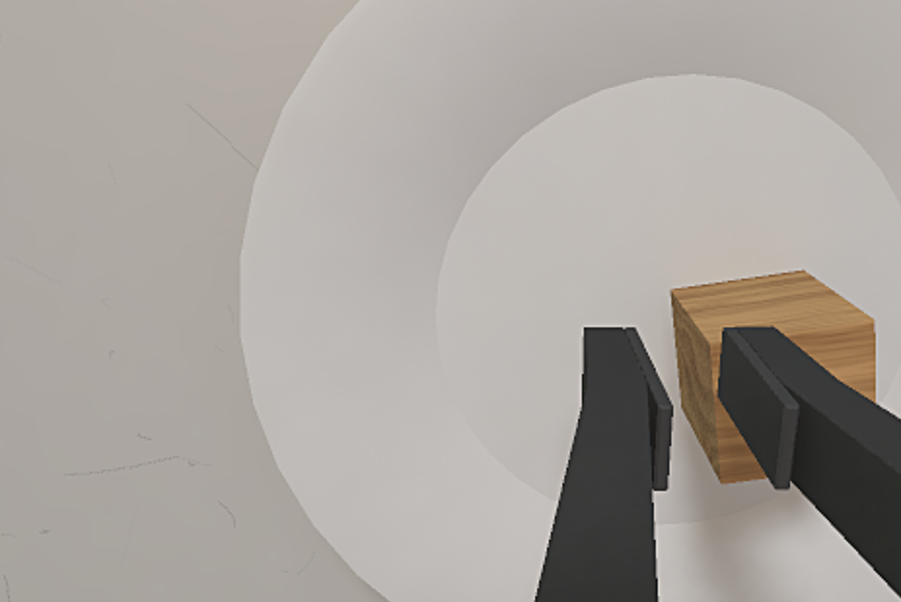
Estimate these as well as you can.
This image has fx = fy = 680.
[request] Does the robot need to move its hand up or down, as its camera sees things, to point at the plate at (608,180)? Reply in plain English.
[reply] The gripper, to aim squarely at the plate, must move in the image up.
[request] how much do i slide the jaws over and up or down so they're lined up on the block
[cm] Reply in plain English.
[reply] The alignment correction needed for the block in the gripper's own frame is 2.5 cm to the right and 0.7 cm up.
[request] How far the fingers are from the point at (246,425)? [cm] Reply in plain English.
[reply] The distance from the fingertips to the point at (246,425) is 11.5 cm.
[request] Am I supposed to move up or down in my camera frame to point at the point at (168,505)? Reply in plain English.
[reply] Per the wrist feed, pointing the jaws at the point at (168,505) needs a move down.
